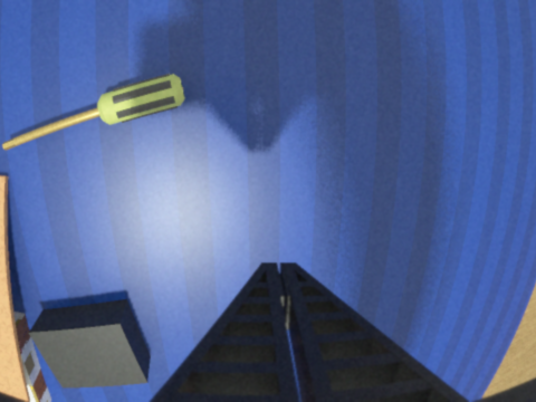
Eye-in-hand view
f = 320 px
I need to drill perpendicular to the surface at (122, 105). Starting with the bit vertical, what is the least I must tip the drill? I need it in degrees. 8 degrees.
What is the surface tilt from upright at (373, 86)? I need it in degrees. 90 degrees.
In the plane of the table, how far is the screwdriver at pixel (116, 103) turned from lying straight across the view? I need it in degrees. 11 degrees.
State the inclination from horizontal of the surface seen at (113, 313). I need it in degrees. 90 degrees.
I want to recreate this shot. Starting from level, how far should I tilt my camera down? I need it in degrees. 69 degrees.
